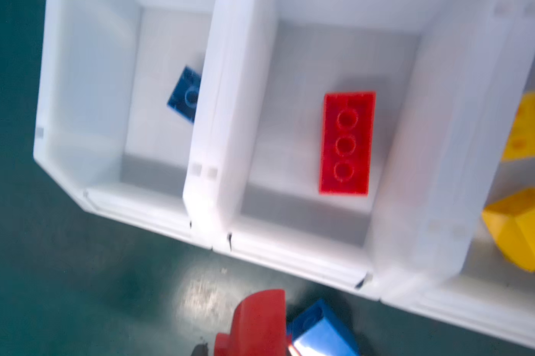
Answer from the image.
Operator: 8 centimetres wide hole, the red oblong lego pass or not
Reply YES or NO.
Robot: YES.
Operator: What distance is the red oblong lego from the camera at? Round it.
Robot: 18 centimetres.
